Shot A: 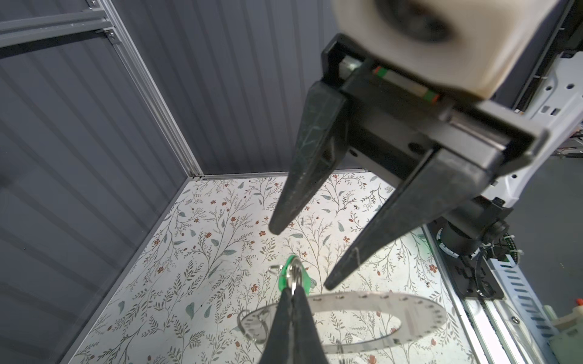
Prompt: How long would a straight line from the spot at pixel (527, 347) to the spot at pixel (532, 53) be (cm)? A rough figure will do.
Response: Around 58 centimeters

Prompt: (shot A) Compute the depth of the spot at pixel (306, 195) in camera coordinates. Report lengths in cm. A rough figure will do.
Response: Around 12 centimeters

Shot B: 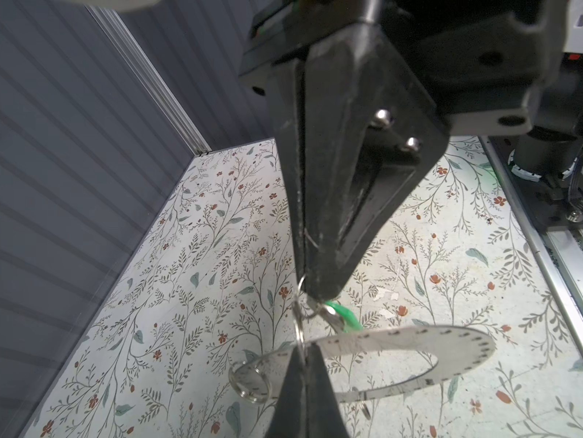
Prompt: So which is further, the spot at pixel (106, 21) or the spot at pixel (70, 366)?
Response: The spot at pixel (106, 21)

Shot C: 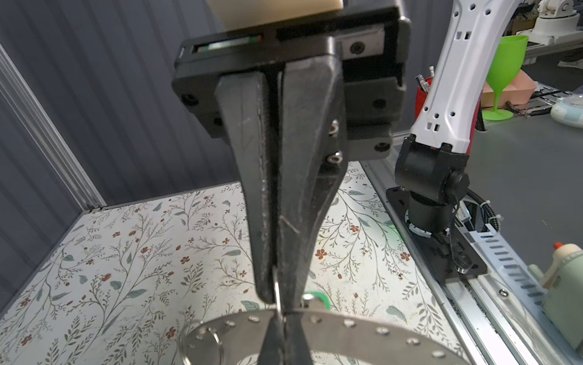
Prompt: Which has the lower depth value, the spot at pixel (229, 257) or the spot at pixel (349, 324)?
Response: The spot at pixel (349, 324)

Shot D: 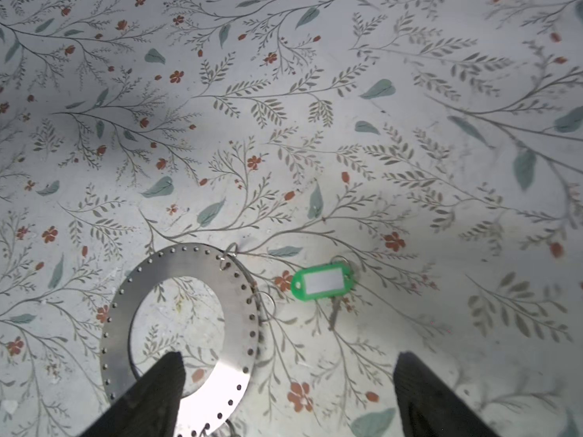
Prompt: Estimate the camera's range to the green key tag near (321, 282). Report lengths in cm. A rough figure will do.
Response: Around 20 centimeters

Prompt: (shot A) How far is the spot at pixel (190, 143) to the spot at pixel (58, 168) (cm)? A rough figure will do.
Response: Around 35 centimeters

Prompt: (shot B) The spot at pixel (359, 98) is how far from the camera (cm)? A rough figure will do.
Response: Around 6 centimeters

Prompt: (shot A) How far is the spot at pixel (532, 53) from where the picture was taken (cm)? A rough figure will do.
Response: Around 47 centimeters

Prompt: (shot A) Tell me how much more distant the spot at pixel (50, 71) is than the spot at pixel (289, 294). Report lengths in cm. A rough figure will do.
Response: Around 32 centimeters

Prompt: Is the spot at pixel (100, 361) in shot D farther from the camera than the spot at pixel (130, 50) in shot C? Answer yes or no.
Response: No

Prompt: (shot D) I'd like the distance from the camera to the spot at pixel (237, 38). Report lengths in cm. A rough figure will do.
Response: Around 29 centimeters

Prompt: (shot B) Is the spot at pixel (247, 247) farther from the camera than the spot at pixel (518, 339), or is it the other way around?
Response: The spot at pixel (247, 247)

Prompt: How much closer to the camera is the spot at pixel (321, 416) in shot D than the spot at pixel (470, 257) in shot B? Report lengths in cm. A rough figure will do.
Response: 11 centimeters

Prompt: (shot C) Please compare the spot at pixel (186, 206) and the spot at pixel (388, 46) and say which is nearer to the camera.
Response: The spot at pixel (388, 46)

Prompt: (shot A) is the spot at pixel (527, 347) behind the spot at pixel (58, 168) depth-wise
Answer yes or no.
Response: No

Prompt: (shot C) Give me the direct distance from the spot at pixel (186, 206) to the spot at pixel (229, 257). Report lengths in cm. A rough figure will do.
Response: Around 21 centimeters

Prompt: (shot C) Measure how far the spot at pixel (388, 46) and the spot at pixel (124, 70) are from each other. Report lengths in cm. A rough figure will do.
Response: Around 64 centimeters

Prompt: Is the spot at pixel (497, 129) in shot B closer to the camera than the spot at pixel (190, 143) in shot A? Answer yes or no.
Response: Yes

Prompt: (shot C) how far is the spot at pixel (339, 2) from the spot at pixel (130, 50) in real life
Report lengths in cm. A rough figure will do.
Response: Around 61 centimeters

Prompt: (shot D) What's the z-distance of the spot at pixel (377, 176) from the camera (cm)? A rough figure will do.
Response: Around 22 centimeters

